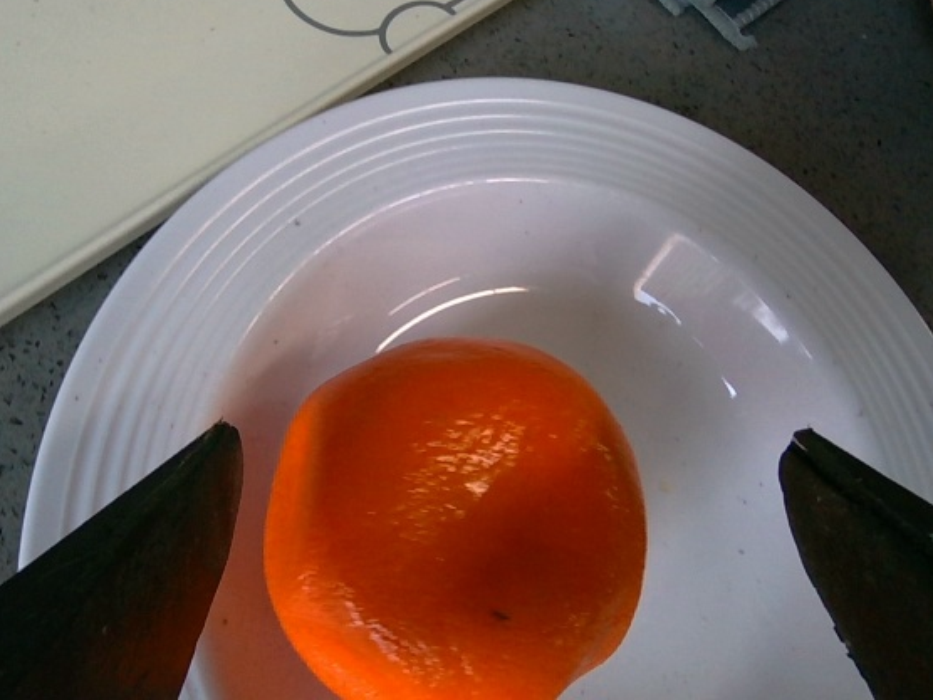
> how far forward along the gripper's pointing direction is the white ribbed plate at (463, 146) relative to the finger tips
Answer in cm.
9.1
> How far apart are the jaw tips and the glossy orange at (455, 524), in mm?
14
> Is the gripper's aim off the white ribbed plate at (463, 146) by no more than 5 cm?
yep
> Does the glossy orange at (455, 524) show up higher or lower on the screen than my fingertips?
lower
